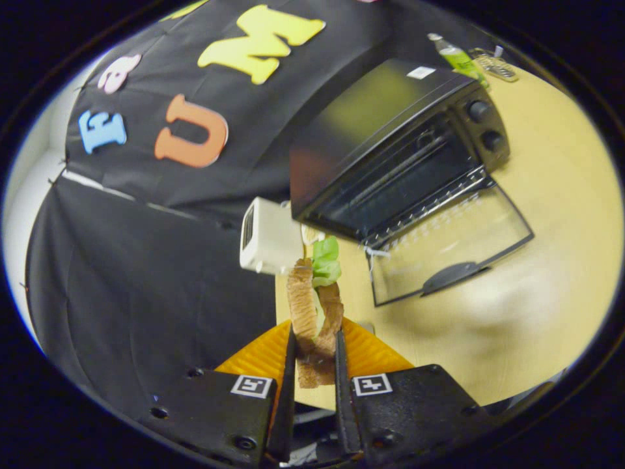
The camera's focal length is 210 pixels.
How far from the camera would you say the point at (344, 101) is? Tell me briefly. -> Looking through the camera, the point at (344, 101) is about 324 mm away.
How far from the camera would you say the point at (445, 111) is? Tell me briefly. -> Looking through the camera, the point at (445, 111) is about 161 mm away.
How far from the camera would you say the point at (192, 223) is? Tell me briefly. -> Looking through the camera, the point at (192, 223) is about 953 mm away.
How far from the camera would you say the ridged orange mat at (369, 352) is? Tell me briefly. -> Looking through the camera, the ridged orange mat at (369, 352) is about 89 mm away.
